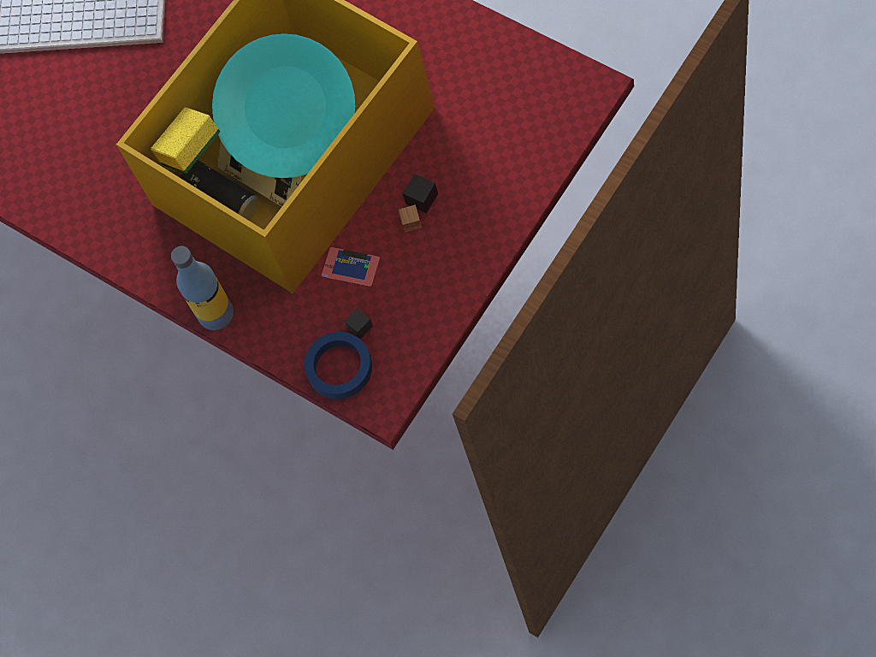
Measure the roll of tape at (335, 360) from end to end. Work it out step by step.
Actual size ≈ 11.2 cm
Edge pixels: (323, 335), (353, 395)
Apparent size = √((353 - 323)² + (395 - 335)²) = 67 px
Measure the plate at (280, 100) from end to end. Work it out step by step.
Actual size ≈ 22.8 cm
Edge pixels: (235, 159), (323, 46)
Apparent size = √((323 - 235)² + (159 - 46)²) = 143 px
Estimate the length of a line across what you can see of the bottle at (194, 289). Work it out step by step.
Actual size ≈ 5.7 cm
Edge pixels: (184, 297), (215, 277)
Apparent size = √((215 - 184)² + (297 - 277)²) = 37 px
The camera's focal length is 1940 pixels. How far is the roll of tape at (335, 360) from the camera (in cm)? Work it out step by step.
Depth = focal length × actual size / apparent size = 1940 × 11.2 / 67 = 324.3 cm
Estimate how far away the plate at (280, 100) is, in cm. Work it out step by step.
Depth = focal length × actual size / apparent size = 1940 × 22.8 / 143 = 309.3 cm
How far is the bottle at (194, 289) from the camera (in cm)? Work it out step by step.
Depth = focal length × actual size / apparent size = 1940 × 5.7 / 37 = 298.9 cm
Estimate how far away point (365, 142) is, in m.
3.092
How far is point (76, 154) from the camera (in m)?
3.312
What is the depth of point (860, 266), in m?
3.952
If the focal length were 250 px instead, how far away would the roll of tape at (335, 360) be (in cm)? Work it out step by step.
Depth = focal length × actual size / apparent size = 250 × 11.2 / 67 = 41.8 cm
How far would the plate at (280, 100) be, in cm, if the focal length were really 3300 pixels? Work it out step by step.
Depth = focal length × actual size / apparent size = 3300 × 22.8 / 143 = 526.2 cm
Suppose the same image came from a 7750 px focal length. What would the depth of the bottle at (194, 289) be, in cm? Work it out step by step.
Depth = focal length × actual size / apparent size = 7750 × 5.7 / 37 = 1193.9 cm
